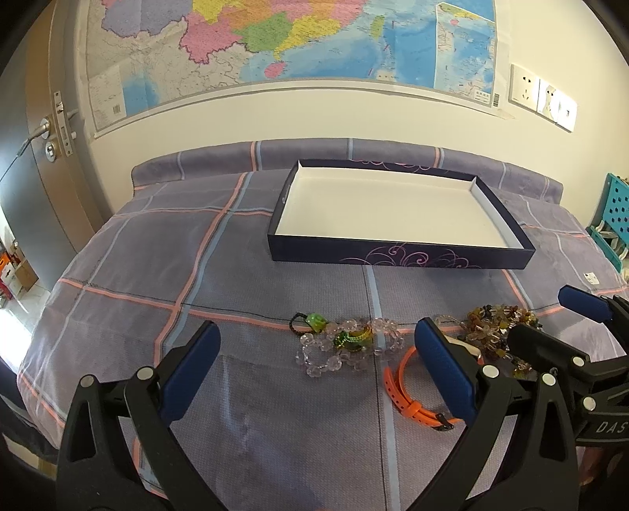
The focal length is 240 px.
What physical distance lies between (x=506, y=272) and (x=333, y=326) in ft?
0.675

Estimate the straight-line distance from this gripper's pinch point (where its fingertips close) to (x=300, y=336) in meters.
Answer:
0.050

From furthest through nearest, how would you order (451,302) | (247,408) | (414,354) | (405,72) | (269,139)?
(269,139) > (405,72) > (451,302) > (414,354) > (247,408)

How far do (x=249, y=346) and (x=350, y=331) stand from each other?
0.245 ft

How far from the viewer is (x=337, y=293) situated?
201mm

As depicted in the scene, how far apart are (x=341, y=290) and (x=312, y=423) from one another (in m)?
0.112

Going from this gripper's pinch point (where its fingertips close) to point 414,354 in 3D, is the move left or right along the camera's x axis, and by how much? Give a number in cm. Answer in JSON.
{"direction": "right", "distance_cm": 7.2}

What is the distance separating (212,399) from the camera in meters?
0.130

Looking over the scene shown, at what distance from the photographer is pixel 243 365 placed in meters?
0.151

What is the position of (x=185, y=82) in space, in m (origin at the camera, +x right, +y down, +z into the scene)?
(-0.247, -0.322, 0.320)

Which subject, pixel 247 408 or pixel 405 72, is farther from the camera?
pixel 405 72

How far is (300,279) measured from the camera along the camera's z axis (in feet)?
0.700

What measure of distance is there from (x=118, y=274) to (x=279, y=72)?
0.386m

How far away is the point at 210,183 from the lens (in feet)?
1.165

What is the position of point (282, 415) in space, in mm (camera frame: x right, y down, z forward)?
(-21, 102, 126)

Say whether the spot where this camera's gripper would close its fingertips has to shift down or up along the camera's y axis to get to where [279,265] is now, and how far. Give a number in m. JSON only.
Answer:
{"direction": "up", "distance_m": 0.023}

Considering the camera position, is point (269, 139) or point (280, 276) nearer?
point (280, 276)

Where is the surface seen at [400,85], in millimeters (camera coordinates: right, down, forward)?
(143, -285, 322)

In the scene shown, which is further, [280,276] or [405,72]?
[405,72]

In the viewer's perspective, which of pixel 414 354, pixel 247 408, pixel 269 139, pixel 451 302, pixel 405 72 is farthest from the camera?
pixel 269 139

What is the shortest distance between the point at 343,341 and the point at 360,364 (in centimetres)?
2.1

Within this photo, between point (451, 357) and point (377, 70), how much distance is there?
1.375ft

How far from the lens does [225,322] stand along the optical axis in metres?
0.177

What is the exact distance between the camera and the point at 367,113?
1.193ft

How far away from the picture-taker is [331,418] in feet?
0.411

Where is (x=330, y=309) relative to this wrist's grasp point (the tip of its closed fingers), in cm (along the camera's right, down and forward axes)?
(1.1, 1.0, 5.9)

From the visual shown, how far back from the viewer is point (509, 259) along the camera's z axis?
0.201m
